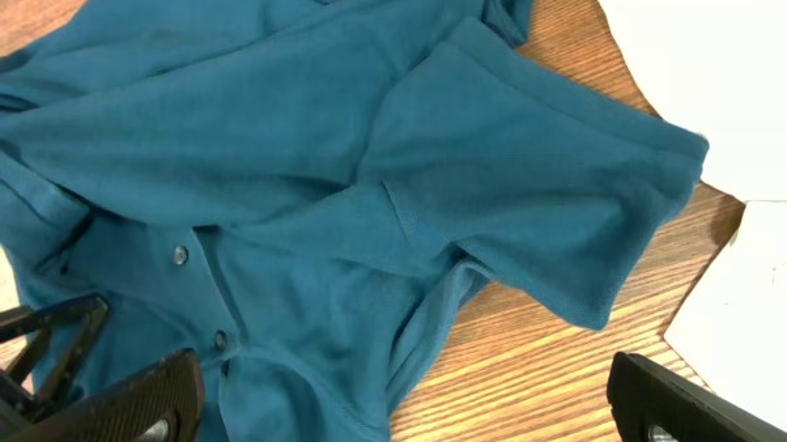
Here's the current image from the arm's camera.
Regarding the picture, is the white garment @ <727, 45> down or up from the blue cloth @ <309, 131>?
=> up
To reach the blue cloth @ <309, 131>, does the white garment @ <727, 45> need to go left or right, judging by the image?
=> left
